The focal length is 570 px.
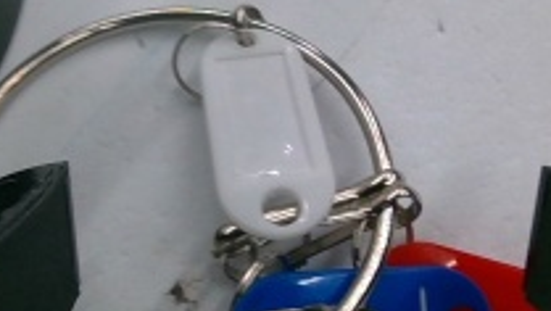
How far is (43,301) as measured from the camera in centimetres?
7.9

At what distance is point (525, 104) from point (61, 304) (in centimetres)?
10.7

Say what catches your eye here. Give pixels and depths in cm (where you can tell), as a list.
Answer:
- white tag [254, 148]: 10.8 cm
- large metal key ring [162, 133]

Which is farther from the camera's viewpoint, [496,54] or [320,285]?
[496,54]

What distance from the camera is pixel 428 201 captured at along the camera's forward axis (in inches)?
4.86

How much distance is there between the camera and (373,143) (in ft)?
0.39

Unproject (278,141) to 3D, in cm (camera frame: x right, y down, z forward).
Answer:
(0.0, -0.3, 10.9)

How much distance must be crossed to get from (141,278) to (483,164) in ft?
0.25

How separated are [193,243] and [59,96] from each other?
1.78 inches

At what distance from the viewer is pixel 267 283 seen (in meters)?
0.10

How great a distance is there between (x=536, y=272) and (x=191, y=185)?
6.7 centimetres

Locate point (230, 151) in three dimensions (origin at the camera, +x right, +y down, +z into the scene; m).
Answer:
(-0.009, -0.001, 0.108)

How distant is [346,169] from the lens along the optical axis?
0.12m

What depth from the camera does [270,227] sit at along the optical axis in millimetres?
100

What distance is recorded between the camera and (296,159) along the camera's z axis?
108 mm

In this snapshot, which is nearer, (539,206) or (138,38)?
(539,206)

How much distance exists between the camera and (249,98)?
11.4cm

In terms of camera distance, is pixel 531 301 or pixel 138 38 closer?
pixel 531 301
